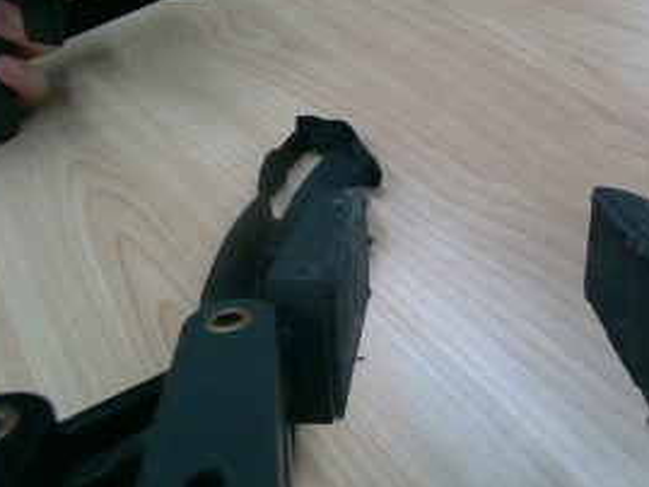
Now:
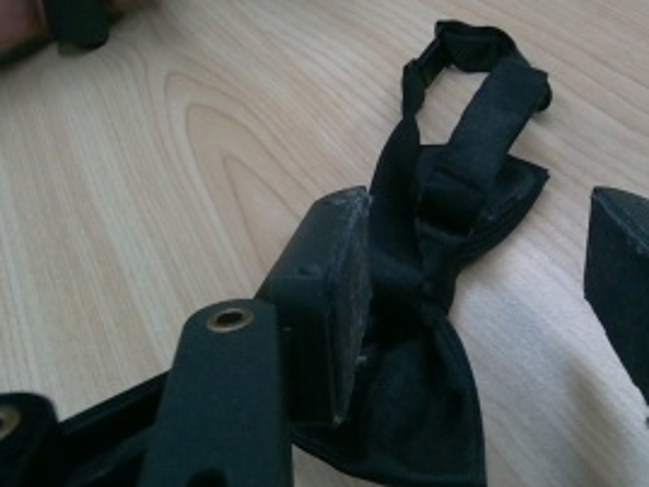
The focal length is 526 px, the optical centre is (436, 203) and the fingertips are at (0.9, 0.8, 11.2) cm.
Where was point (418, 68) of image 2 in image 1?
[278, 156]
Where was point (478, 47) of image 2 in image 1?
[330, 136]
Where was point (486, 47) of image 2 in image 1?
[336, 136]
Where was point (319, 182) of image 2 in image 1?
[194, 252]
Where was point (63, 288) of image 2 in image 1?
out of view
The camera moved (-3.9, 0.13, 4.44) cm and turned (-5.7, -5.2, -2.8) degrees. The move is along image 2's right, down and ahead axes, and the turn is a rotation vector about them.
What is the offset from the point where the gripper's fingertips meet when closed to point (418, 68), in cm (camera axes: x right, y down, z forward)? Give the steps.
In image 1: (278, 156)
Lens distortion: small
With the camera's turn undone = (278, 156) rotated by (5.7, 5.2, 2.8) degrees = (331, 98)
Disparity in x = 331 - 418 = -87 px
Pixels from centre = 331 - 436 = -105 px
Depth = (focal length × move right - pixels from centre × move ahead) / disparity = (526 × (-3.9) - (-105) × 4.44) / (-87) = (-2051.4 - (-466.2)) / (-87) = -1585.2 / (-87) = 18.2 cm
Right of the camera = (x - centre x) × depth / focal length = (418 - 436) × 18.2 / 526 = -0.6 cm
Down from the camera = (y - centre y) × depth / focal length = (68 - 203) × 18.2 / 526 = -4.7 cm
From the fingertips = (right, down, depth) - fingertips = (-0.6, -4.7, 18.2) - (0.9, 0.8, 11.2) = (-1.5, -5.5, 7.0) cm
Between the fingers? no
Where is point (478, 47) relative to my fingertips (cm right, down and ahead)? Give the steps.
In image 1: (330, 136)
Lens distortion: small
With the camera's turn undone = (330, 136) rotated by (5.7, 5.2, 2.8) degrees = (382, 79)
Disparity in x = 382 - 478 = -96 px
Pixels from centre = 382 - 436 = -54 px
Depth = (focal length × move right - pixels from centre × move ahead) / disparity = (526 × (-3.9) - (-54) × 4.44) / (-96) = (-2051.4 - (-239.76)) / (-96) = -1811.64 / (-96) = 18.9 cm
Right of the camera = (x - centre x) × depth / focal length = (478 - 436) × 18.9 / 526 = 1.5 cm
Down from the camera = (y - centre y) × depth / focal length = (47 - 203) × 18.9 / 526 = -5.6 cm
From the fingertips = (right, down, depth) - fingertips = (1.5, -5.6, 18.9) - (0.9, 0.8, 11.2) = (0.6, -6.4, 7.7) cm
Between the fingers? no
